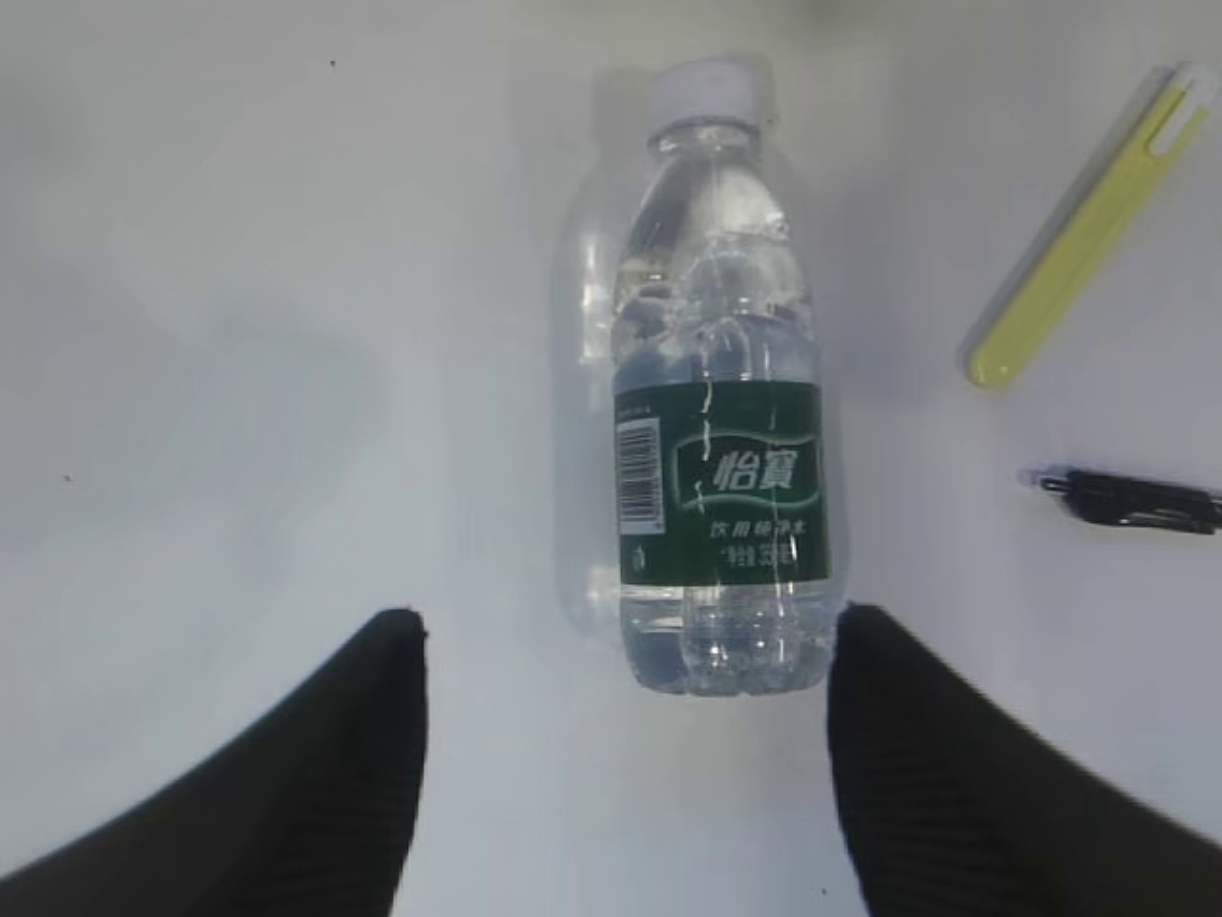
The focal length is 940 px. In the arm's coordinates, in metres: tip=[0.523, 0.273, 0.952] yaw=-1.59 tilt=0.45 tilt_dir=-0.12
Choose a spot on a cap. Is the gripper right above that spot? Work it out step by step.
Cap: at (701, 90)
Where the gripper would land: (593, 573)
Error right in the image ≈ 0.028 m
Error up in the image ≈ 0.141 m
Image right, in the arm's axes = (cos(yaw), sin(yaw)) = (cos(-1.59), sin(-1.59)) = (-0.019, -1.000)
Image up, in the arm's axes = (-sin(yaw), cos(yaw)) = (1.000, -0.019)
Move = error right × image right + error up × image up = 0.028 × (-0.019, -1.000) + 0.141 × (1.000, -0.019) = (0.140, -0.031) m
New position = tip + move = (0.523, 0.273) + (0.140, -0.031) = (0.663, 0.242) m
Distance to move = √(0.140² + (-0.031)²) = 0.143 m
Lined up (within 0.02 m)? 0.143 ≥ 0.02, so no
